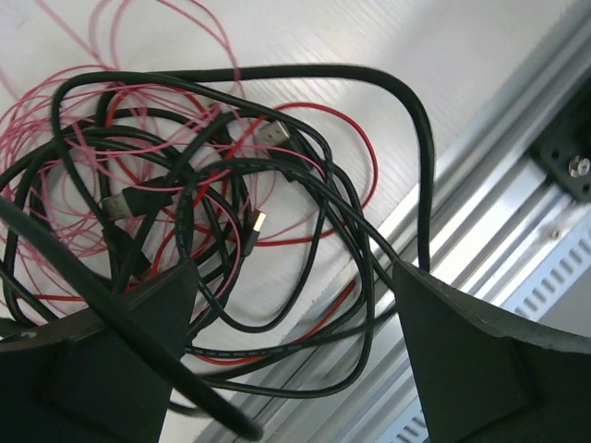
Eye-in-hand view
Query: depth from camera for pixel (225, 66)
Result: 239 mm.
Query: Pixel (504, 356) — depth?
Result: 69 mm.
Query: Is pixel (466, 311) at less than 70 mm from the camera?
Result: Nope.
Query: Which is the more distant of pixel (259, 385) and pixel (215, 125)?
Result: Pixel (259, 385).
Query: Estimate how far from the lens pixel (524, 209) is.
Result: 286 mm.
